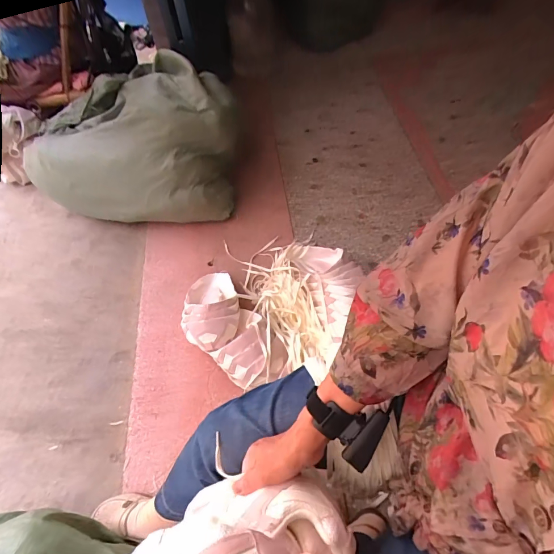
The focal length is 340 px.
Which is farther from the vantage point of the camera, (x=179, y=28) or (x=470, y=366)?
(x=179, y=28)

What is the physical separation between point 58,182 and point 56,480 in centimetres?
86.2

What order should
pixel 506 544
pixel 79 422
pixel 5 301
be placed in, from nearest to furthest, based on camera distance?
pixel 506 544 → pixel 79 422 → pixel 5 301

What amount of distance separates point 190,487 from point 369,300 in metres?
0.434

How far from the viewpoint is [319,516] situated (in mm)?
362

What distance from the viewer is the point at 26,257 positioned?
49.64 inches

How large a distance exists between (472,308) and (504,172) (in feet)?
0.325

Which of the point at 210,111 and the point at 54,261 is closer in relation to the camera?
the point at 210,111

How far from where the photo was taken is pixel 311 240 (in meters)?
1.162

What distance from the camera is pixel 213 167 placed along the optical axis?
1.110 metres

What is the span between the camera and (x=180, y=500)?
59.3 centimetres

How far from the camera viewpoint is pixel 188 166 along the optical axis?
1049 millimetres

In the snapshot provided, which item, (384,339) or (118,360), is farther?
(118,360)

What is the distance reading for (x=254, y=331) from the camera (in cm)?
81.0

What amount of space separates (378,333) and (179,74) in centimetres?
105.7

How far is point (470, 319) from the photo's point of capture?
23.9cm

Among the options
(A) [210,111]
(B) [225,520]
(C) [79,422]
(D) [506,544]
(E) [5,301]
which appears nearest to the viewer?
(D) [506,544]

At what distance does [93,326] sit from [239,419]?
77.2cm

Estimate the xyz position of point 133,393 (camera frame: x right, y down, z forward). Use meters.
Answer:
(-0.384, 0.310, 0.916)

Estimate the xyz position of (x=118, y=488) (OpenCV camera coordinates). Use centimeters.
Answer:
(-37.1, 49.6, 80.6)

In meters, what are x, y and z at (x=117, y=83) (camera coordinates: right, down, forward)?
(-0.518, -0.627, 1.112)

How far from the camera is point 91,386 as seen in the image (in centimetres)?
95.2

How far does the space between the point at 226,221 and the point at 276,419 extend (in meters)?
0.873
